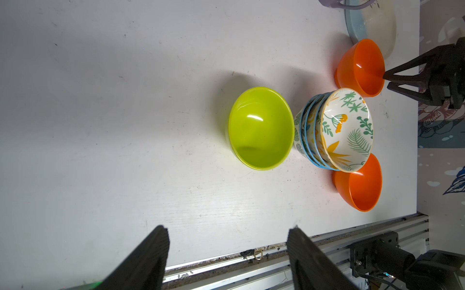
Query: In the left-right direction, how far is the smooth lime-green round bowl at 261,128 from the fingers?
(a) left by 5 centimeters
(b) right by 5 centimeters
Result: b
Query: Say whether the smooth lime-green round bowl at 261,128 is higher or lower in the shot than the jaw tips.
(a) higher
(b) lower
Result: a
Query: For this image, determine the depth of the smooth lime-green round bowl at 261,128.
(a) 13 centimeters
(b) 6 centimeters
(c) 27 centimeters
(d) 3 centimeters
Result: c
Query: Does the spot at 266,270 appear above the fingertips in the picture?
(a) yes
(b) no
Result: b
